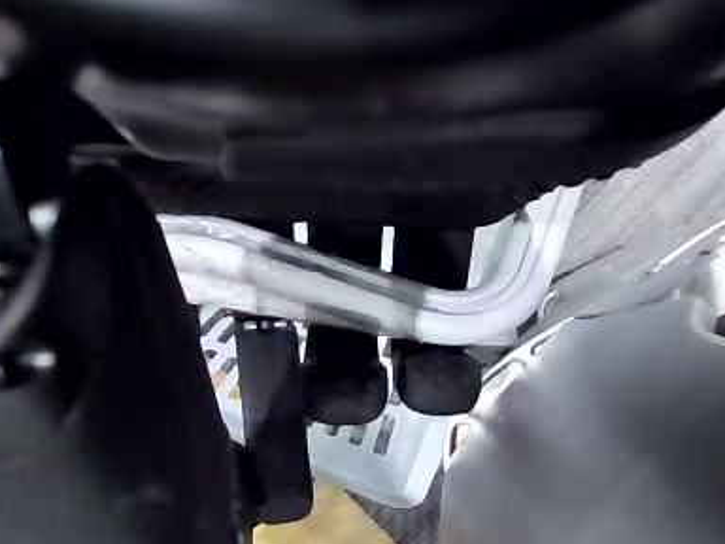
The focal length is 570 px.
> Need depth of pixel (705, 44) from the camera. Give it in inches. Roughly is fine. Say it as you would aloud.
two inches
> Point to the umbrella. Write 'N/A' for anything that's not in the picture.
N/A
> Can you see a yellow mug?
no
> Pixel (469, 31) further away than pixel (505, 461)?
no
